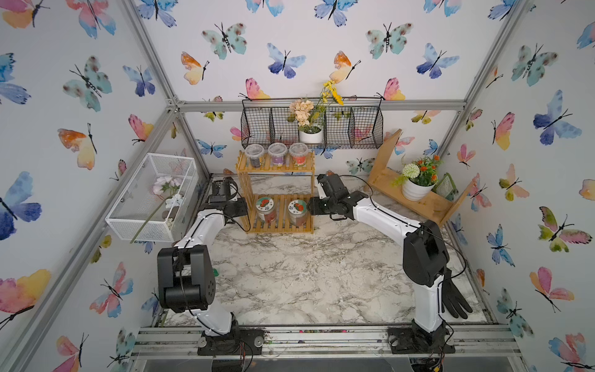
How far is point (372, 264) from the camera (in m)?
0.924
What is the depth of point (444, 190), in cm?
113.5
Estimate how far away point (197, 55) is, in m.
0.833
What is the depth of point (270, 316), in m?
0.812
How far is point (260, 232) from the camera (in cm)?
101.0
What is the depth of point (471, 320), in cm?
79.1
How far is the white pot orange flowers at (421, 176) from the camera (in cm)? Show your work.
Edge pixels: (409, 164), (433, 188)
Real size ≈ 14.0 cm
Apparent size = √((433 - 409)² + (188 - 164)²) = 34 px
Focal length ≈ 230 px
Distance from the camera = focal length · real size / apparent size = 230 · 14.0 / 34 = 94.7 cm
